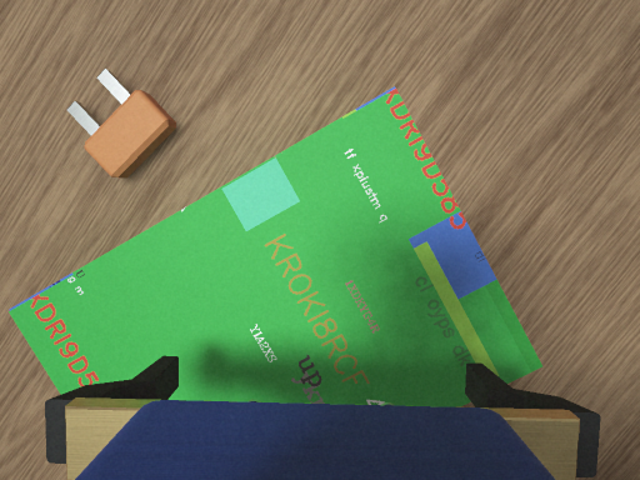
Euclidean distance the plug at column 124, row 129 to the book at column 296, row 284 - 11.2 cm
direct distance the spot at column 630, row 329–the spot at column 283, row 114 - 20.7 cm
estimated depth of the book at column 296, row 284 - 18.7 cm
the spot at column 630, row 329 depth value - 21.9 cm
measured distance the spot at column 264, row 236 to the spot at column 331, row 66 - 9.2 cm
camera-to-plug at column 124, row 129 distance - 20.6 cm
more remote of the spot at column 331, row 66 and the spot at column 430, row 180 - the spot at column 331, row 66
